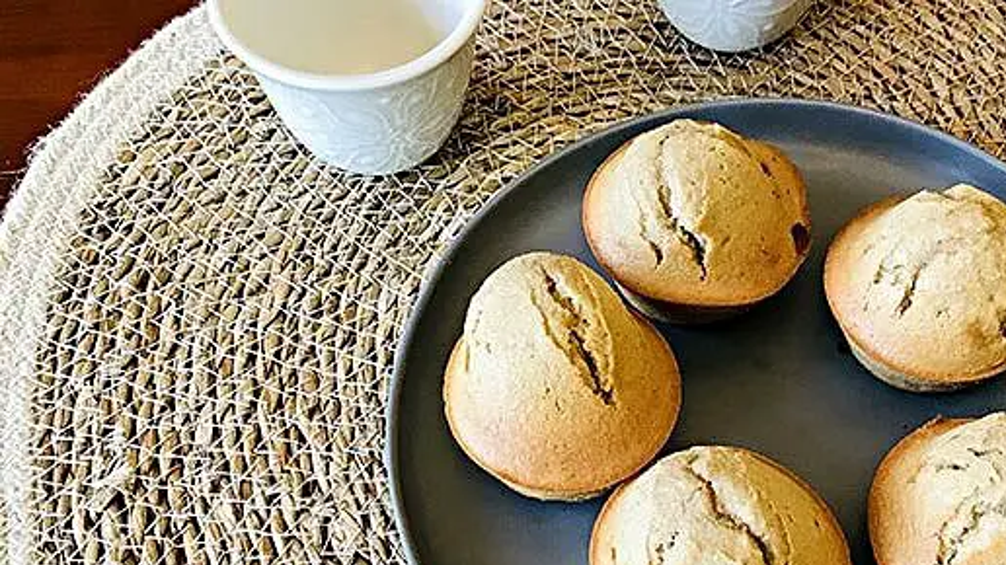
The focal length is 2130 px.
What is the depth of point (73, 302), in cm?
67.1
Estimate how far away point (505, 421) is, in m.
0.579
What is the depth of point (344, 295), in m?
0.666
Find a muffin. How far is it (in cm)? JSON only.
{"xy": [558, 380], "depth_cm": 57.3}
